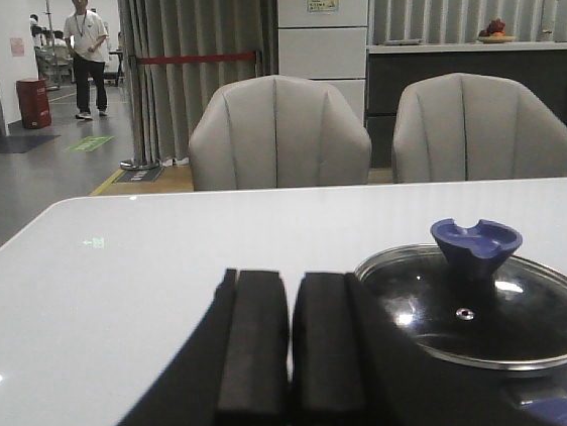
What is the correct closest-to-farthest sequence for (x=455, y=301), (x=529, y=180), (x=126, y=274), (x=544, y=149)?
(x=455, y=301) < (x=126, y=274) < (x=529, y=180) < (x=544, y=149)

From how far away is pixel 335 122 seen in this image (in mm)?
1315

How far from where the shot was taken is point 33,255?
2.071 feet

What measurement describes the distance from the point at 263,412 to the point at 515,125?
4.690 ft

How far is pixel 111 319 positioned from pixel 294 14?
9.258 feet

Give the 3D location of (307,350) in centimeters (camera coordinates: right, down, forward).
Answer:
(0.4, 2.4, 9.0)

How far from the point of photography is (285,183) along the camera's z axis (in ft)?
4.582

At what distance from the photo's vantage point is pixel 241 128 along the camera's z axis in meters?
1.340

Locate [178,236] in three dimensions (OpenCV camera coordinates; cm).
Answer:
(-15.1, 3.4, 71.7)

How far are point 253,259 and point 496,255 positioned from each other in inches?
14.05

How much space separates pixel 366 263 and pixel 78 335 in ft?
0.942

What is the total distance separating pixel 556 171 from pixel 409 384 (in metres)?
1.394

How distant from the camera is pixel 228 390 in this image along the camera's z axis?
7.7 cm

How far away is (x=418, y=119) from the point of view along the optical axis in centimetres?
131.2

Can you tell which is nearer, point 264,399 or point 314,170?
point 264,399

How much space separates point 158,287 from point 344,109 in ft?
2.919

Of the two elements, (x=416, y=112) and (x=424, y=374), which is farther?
(x=416, y=112)

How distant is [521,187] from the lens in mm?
912

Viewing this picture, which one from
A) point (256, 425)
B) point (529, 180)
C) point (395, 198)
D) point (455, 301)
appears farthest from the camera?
point (529, 180)

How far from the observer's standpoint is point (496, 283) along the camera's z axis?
373mm

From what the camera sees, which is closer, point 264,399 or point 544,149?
point 264,399

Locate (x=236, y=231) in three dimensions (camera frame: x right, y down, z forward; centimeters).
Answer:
(-6.9, 2.7, 73.3)

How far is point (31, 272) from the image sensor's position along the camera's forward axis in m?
0.598
